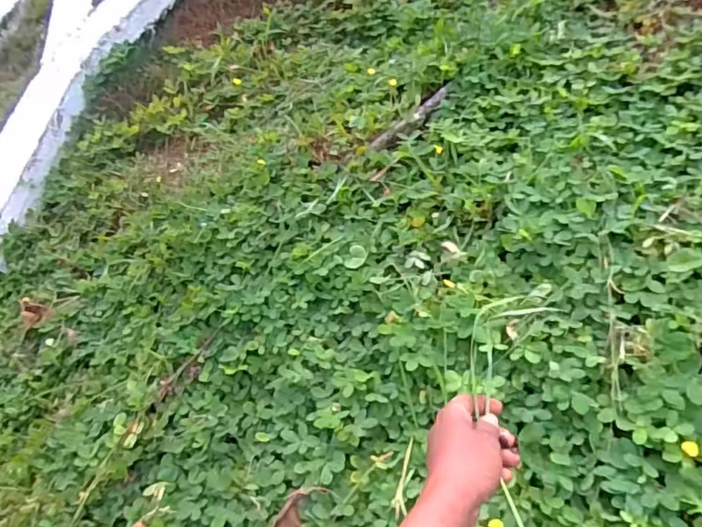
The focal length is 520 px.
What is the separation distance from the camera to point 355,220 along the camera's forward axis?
92.6 cm

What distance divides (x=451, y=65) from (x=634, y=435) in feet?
2.289

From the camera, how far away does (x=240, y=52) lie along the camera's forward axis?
135.8 centimetres

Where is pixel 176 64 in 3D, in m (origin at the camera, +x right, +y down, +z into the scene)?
(-0.491, -0.559, 1.387)

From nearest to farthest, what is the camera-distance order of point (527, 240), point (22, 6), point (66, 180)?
point (527, 240)
point (66, 180)
point (22, 6)

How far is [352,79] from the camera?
115.9 cm

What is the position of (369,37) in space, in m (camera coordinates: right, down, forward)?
(0.045, -0.581, 1.298)

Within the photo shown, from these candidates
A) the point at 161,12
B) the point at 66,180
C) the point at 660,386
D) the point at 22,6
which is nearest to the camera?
the point at 660,386

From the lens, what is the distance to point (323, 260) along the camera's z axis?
889 mm

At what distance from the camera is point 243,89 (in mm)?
1317

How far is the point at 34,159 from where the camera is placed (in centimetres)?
127.7

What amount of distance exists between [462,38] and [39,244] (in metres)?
1.088

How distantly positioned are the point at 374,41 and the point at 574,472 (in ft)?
3.429

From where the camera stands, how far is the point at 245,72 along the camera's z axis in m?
1.336

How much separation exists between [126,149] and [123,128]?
0.067 m

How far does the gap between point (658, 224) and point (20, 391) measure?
1.142 m

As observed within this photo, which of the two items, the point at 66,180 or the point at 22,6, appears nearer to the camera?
the point at 66,180

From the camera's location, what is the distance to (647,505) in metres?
0.614

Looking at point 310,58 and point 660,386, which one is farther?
point 310,58

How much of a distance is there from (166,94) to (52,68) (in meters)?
0.358

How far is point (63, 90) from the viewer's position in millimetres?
1380

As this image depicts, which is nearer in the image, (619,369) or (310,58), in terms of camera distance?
(619,369)

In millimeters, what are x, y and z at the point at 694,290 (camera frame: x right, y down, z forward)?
(429, 32, 683)
